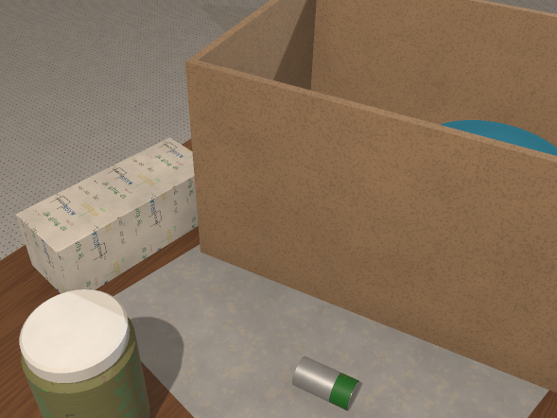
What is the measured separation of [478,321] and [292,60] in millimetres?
347

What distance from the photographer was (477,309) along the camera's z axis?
0.51 meters

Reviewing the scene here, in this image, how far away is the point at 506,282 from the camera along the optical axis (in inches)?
19.04

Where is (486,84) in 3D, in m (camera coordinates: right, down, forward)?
(0.225, -0.134, 0.662)

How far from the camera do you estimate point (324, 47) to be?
727mm

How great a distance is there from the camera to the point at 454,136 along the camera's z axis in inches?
16.94

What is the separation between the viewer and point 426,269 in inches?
20.25

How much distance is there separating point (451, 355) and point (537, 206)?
183mm

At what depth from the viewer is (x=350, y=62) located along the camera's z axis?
72.3 cm

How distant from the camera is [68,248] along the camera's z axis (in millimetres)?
550

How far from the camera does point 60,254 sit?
547 mm

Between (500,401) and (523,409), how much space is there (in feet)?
0.06

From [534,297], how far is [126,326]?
1.016 ft

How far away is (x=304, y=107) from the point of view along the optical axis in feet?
1.56

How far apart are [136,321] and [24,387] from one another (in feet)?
0.36

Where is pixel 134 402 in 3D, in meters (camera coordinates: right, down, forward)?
(-0.106, 0.142, 0.452)

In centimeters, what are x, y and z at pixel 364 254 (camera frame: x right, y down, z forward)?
(7.5, 4.0, 53.8)
